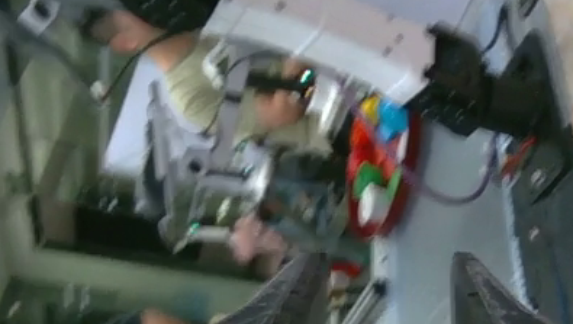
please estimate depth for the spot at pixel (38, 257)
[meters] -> It's about 4.81 m away.
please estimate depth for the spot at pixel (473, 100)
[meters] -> It's about 0.58 m away.
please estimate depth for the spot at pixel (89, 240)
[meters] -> It's about 4.76 m away.
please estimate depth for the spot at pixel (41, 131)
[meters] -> It's about 4.74 m away.
